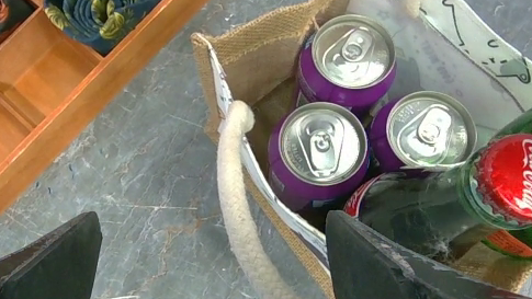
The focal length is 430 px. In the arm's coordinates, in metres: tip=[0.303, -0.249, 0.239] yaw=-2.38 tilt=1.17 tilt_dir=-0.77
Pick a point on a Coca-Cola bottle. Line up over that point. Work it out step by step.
Coca-Cola bottle: pixel (507, 187)
Spot straight below the gripper: (237, 261)
Offset right in the picture ≈ 0.088 m
Offset up in the picture ≈ 0.004 m
Picture right, in the arm's axes = (cos(yaw), sin(yaw)) = (cos(-2.38), sin(-2.38)) = (-0.724, -0.690)
Picture up, in the arm's axes = (-sin(yaw), cos(yaw)) = (0.690, -0.724)
Move = offset right × picture right + offset up × picture up = 0.088 × (-0.724, -0.690) + 0.004 × (0.690, -0.724) = (-0.061, -0.064) m
Goal = tip + move = (0.303, -0.249) + (-0.061, -0.064) = (0.242, -0.313) m
Distance to move = √((-0.061)² + (-0.064)²) = 0.088 m
Lined up before the move (within 0.02 m)? 0.088 ≥ 0.02, so no
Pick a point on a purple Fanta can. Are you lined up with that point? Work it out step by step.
Purple Fanta can: pixel (318, 162)
Spot straight below the gripper: (237, 261)
Offset right in the picture ≈ 0.055 m
Offset up in the picture ≈ 0.051 m
Picture right, in the arm's axes = (cos(yaw), sin(yaw)) = (cos(-2.38), sin(-2.38)) = (-0.724, -0.690)
Picture up, in the arm's axes = (-sin(yaw), cos(yaw)) = (0.690, -0.724)
Move = offset right × picture right + offset up × picture up = 0.055 × (-0.724, -0.690) + 0.051 × (0.690, -0.724) = (-0.005, -0.075) m
Goal = tip + move = (0.303, -0.249) + (-0.005, -0.075) = (0.298, -0.324) m
Distance to move = √((-0.005)² + (-0.075)²) = 0.075 m
Lined up (within 0.02 m)? 0.075 ≥ 0.02, so no
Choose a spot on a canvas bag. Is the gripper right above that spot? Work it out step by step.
Canvas bag: pixel (450, 53)
Spot straight below the gripper: (237, 261)
Offset right in the picture ≈ 0.141 m
Offset up in the picture ≈ 0.119 m
Picture right, in the arm's axes = (cos(yaw), sin(yaw)) = (cos(-2.38), sin(-2.38)) = (-0.724, -0.690)
Picture up, in the arm's axes = (-sin(yaw), cos(yaw)) = (0.690, -0.724)
Move = offset right × picture right + offset up × picture up = 0.141 × (-0.724, -0.690) + 0.119 × (0.690, -0.724) = (-0.020, -0.183) m
Goal = tip + move = (0.303, -0.249) + (-0.020, -0.183) = (0.283, -0.432) m
Distance to move = √((-0.020)² + (-0.183)²) = 0.184 m
Lined up (within 0.02 m)? 0.184 ≥ 0.02, so no
